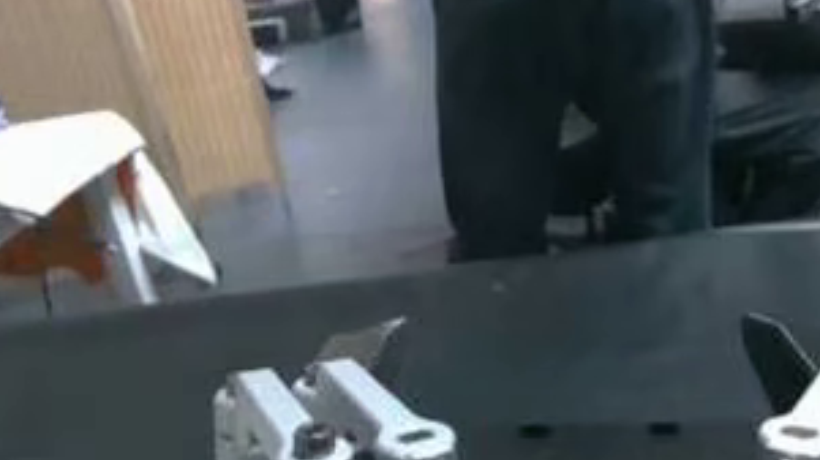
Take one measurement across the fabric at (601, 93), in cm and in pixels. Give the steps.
Real size ~ 35.7 cm
Endpoints: (439, 93), (706, 93)
Size in pixels = 706 - 439 = 267 px
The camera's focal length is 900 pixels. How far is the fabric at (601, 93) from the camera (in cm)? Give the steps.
Depth = focal length * real size / size in pixels = 900 * 35.7 / 267 = 120.3 cm
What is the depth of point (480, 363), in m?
0.57
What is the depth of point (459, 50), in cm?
117.9
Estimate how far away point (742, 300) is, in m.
0.58
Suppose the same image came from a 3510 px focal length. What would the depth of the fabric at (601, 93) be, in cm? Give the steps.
Depth = focal length * real size / size in pixels = 3510 * 35.7 / 267 = 469.3 cm
